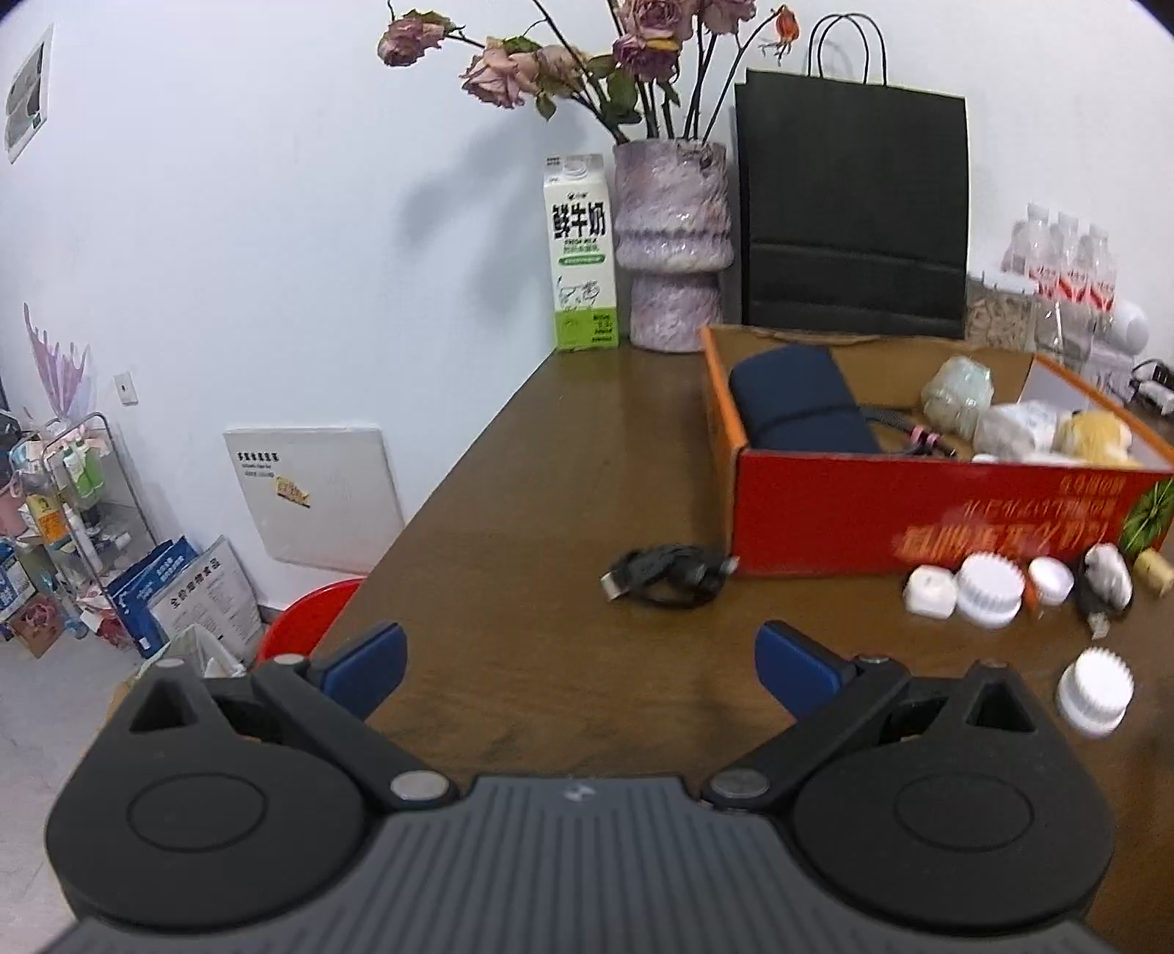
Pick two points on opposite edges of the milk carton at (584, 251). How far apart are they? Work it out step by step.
Physical size ≈ 7.1 cm
Opposite edges: (550, 254), (613, 249)
Size in the image = √((613 - 550)² + (254 - 249)²) = 63 px
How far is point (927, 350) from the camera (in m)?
0.394
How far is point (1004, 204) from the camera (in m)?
0.489
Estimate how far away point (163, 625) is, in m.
0.957
